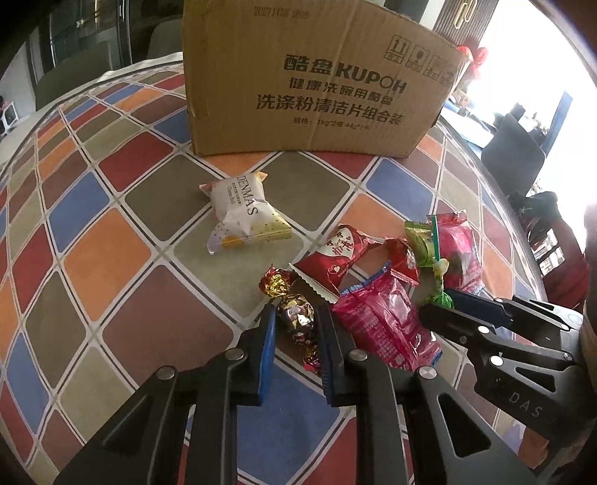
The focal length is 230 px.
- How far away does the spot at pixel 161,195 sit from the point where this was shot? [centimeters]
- 15.3 cm
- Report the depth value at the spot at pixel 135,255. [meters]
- 0.128 m
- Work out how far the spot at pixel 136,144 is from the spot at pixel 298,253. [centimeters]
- 20.2 cm
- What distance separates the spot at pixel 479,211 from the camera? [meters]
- 0.225 m
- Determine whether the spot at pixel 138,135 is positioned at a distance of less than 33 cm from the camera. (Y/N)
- Y
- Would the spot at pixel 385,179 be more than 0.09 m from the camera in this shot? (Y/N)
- Y
